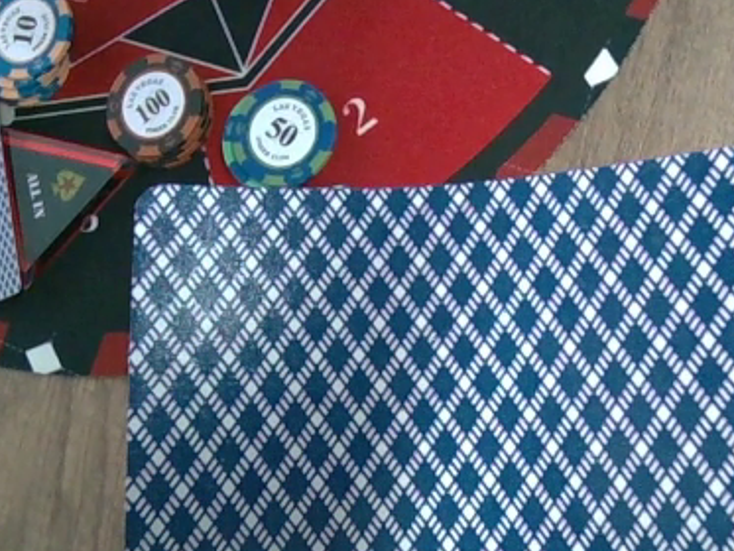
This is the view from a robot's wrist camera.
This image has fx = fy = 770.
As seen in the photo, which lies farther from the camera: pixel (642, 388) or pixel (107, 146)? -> pixel (107, 146)
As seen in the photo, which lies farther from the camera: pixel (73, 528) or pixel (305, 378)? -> pixel (73, 528)
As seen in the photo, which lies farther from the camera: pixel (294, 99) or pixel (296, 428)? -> pixel (294, 99)
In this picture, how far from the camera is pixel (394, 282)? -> 73 millimetres
